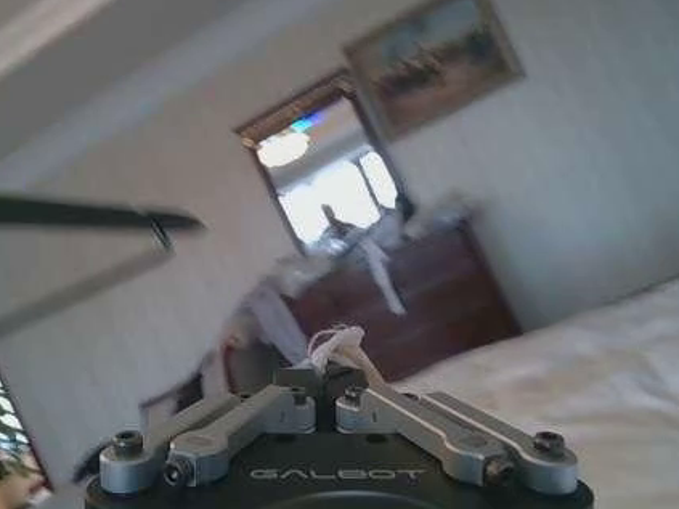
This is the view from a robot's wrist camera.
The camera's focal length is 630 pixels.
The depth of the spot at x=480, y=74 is 11.4 feet.
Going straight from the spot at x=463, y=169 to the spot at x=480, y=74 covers 1.7 feet.
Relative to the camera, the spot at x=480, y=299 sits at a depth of 10.3 feet.
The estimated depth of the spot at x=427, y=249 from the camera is 10.4 feet.
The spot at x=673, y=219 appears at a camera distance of 11.2 feet.
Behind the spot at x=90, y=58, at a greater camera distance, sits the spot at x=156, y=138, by 2.1 feet.
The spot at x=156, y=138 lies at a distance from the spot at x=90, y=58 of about 2.4 feet.
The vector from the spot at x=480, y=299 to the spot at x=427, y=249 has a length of 1.2 feet.
